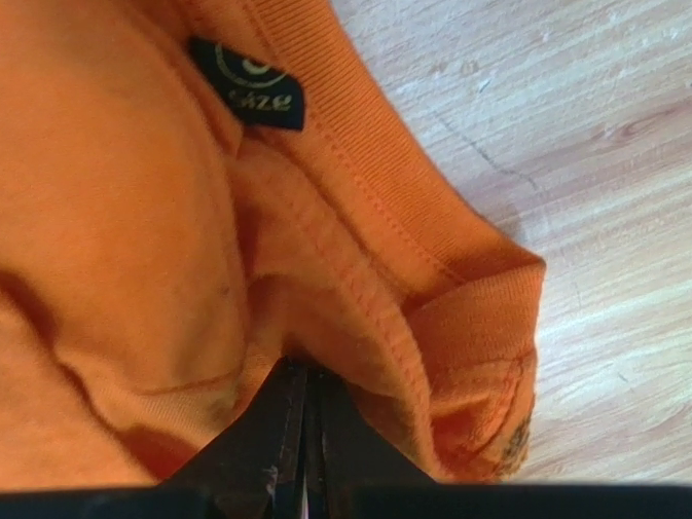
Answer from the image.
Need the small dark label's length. 2.0 centimetres
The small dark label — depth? 11.6 centimetres
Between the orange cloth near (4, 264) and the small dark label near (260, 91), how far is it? 6.0 centimetres
